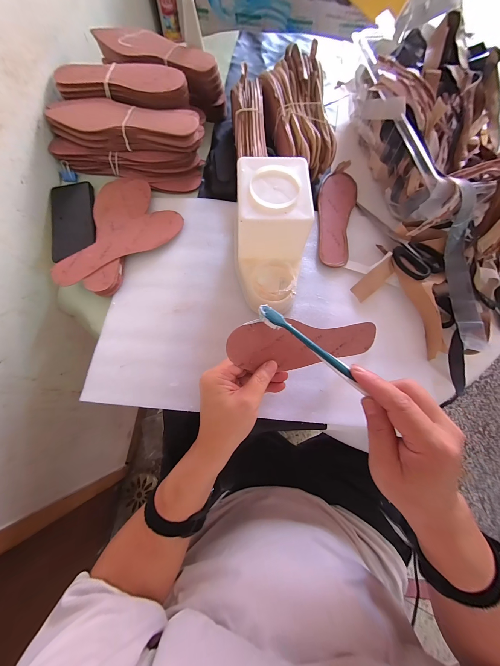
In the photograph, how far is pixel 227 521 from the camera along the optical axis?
14.88 inches

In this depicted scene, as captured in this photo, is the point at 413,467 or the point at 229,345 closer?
the point at 413,467

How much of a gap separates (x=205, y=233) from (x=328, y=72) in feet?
1.837

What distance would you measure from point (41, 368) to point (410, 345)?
0.692 metres

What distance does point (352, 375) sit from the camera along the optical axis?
0.767 ft

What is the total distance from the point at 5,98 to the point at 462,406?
1611mm

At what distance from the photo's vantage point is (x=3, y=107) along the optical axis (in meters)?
0.363

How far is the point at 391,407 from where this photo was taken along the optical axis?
0.673ft

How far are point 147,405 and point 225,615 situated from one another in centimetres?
25.3

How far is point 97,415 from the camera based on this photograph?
692 millimetres

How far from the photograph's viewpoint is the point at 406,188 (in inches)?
15.94

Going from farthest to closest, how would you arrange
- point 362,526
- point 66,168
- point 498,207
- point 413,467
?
point 66,168 → point 362,526 → point 498,207 → point 413,467

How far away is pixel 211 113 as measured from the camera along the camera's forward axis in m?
0.493

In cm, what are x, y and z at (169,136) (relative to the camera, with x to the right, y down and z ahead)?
(-13.8, -33.5, 40.4)

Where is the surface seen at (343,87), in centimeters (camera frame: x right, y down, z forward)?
(21.7, -57.0, 55.0)

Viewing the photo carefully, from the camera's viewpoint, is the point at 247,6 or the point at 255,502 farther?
the point at 247,6

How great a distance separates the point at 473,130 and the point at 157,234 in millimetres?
557

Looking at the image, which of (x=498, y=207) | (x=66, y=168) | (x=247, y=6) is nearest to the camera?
(x=498, y=207)

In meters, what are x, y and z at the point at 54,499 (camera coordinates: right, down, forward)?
(-0.473, 0.403, 0.574)

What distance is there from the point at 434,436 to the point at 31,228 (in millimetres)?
650

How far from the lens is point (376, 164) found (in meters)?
0.469

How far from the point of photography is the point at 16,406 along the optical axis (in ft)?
1.462

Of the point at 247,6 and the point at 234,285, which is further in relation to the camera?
the point at 247,6
